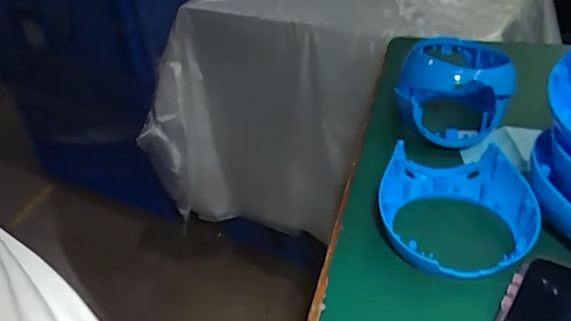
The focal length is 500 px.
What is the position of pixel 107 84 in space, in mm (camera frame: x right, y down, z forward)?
(-560, -238, 1593)

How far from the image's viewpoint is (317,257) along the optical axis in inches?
65.87

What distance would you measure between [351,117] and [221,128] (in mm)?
470

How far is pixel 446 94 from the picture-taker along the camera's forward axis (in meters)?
0.660

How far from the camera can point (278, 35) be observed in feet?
3.671

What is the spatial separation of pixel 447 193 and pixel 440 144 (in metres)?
0.096

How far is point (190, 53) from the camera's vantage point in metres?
1.342

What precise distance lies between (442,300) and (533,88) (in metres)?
0.502

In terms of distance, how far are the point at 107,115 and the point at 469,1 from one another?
116.9cm

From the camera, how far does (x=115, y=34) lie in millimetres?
1431

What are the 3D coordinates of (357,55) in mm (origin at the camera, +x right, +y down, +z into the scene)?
(146, -213, 1025)

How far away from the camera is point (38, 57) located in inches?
68.09

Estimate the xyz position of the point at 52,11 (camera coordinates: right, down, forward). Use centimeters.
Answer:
(-72.2, -46.0, 156.6)

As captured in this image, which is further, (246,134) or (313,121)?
(246,134)

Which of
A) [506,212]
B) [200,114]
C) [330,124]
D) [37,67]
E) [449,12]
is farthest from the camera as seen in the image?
[37,67]

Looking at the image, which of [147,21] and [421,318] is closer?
[421,318]

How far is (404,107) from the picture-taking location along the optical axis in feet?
2.012

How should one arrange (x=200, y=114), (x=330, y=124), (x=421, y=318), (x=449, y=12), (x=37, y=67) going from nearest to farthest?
(x=421, y=318), (x=449, y=12), (x=330, y=124), (x=200, y=114), (x=37, y=67)

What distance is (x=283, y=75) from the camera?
1.221 m

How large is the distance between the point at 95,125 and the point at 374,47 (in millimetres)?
1138

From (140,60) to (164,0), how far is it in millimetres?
196

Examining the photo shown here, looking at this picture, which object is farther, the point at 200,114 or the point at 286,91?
the point at 200,114

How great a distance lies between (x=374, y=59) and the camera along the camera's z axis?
0.991m
